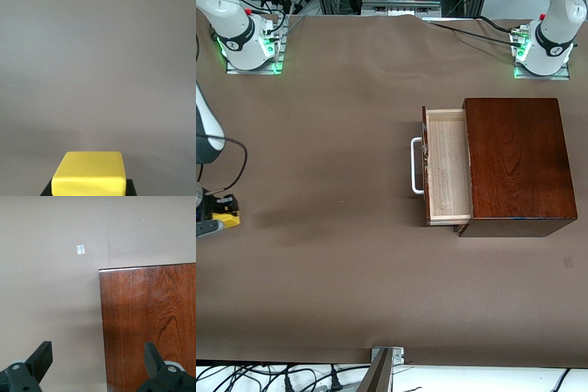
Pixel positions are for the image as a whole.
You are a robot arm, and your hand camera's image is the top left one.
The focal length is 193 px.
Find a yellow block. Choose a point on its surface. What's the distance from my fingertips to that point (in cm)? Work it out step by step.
Where the fingertips would meet: pixel (92, 189), depth: about 16.4 cm
Yellow block: pixel (89, 190), depth: about 13.2 cm
Forward = object depth - fingertip depth = 13.2 - 16.4 = -3.2 cm
Right of the fingertips: about 0.0 cm
Down from the fingertips: about -1.1 cm
Straight-line distance = sqrt(forward^2 + right^2 + down^2) = sqrt((-3.2)^2 + 0.0^2 + (-1.1)^2) = 3.4 cm
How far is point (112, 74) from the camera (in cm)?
25.8
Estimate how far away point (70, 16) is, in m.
0.250
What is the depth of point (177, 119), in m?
0.263
